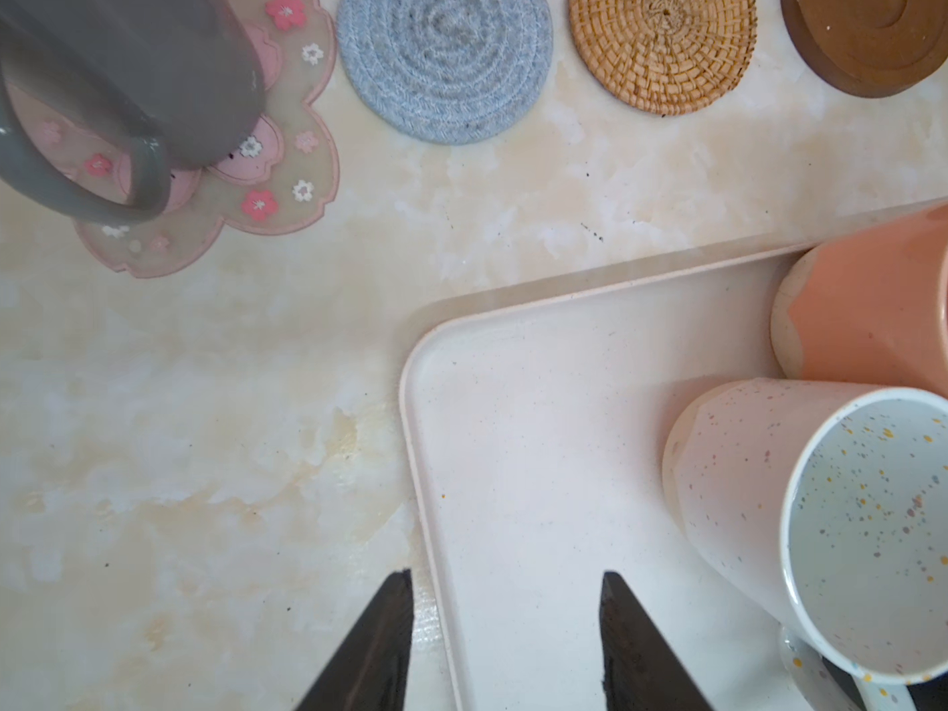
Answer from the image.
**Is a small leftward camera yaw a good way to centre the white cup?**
No.

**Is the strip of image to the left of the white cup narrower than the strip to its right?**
No.

